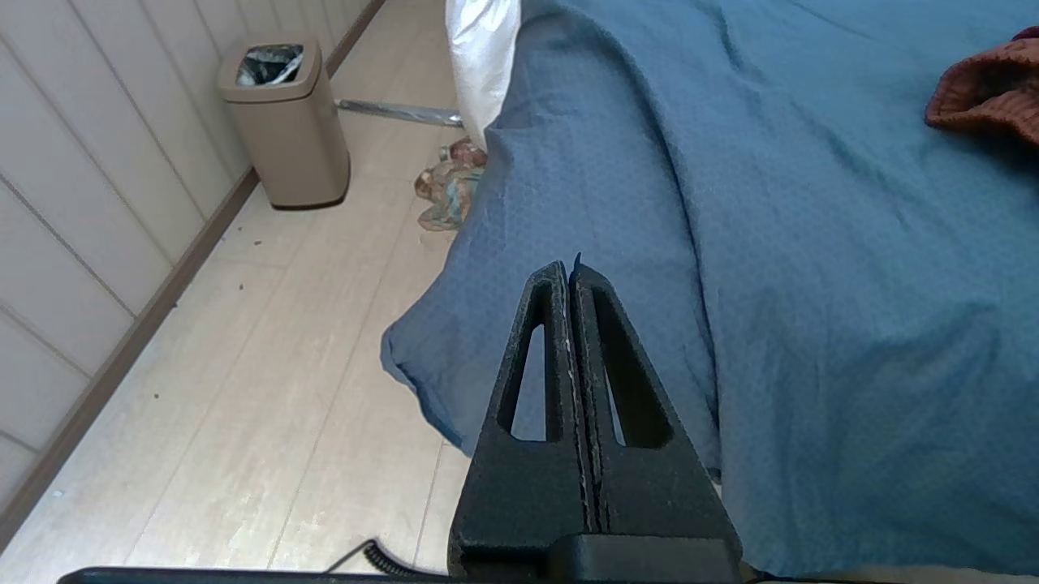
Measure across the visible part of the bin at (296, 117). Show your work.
Real size ≈ 19.9 cm
Edges: (240, 134), (335, 107)
Size in the image = √((335 - 240)² + (134 - 107)²) = 99 px
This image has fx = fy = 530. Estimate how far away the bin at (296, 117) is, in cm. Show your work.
Distance = focal length · real size / size in the image = 530 · 19.9 / 99 = 106.5 cm
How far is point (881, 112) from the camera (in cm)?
40.0
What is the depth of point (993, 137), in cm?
38.3
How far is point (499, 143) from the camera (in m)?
0.402
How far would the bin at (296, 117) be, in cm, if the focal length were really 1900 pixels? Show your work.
Distance = focal length · real size / size in the image = 1900 · 19.9 / 99 = 381.9 cm
